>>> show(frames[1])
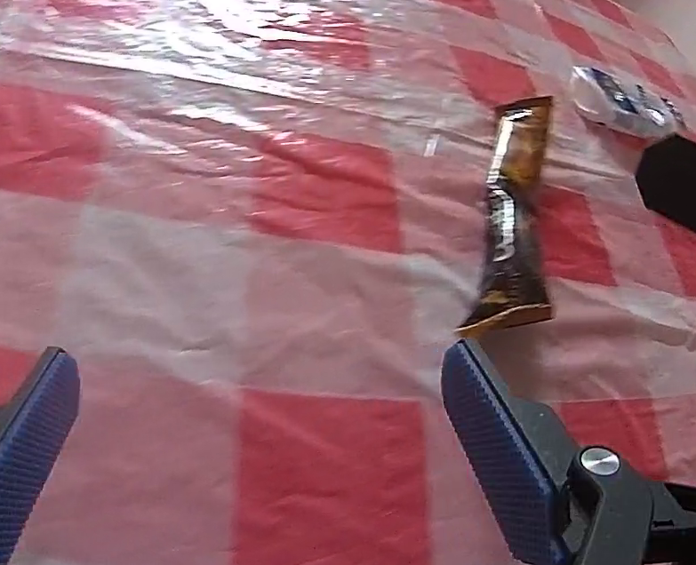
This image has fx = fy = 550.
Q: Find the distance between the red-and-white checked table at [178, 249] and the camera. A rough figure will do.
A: 167 millimetres
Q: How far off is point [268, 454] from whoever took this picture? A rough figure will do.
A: 144 millimetres
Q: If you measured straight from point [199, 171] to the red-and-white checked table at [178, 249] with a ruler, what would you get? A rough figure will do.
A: 36 millimetres
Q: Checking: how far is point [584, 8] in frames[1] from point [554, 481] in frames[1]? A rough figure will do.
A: 516 millimetres
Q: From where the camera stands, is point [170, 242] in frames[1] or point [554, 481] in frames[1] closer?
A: point [554, 481] in frames[1]
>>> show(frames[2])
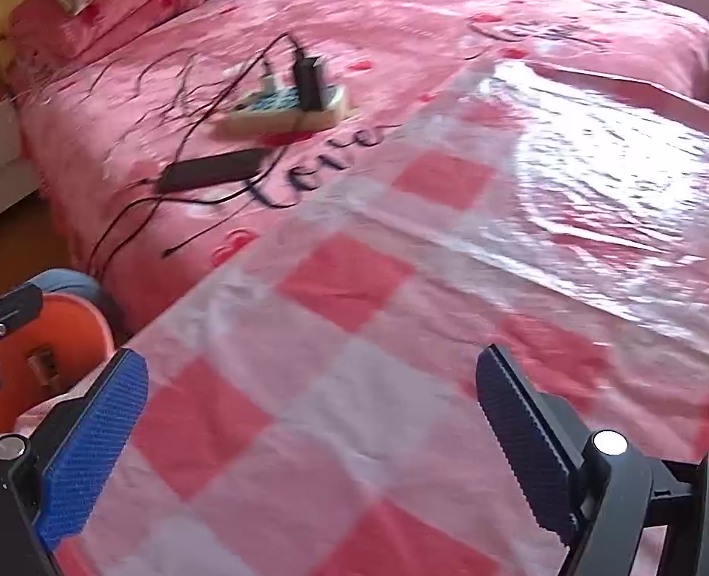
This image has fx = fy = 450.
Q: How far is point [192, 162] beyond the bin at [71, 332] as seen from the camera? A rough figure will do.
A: 182 millimetres
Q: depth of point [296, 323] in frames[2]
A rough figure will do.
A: 225 millimetres
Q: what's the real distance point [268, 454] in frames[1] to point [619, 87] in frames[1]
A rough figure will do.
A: 316 millimetres
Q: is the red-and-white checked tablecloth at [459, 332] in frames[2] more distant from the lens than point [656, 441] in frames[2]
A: yes
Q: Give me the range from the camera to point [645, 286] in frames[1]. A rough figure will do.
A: 243 millimetres
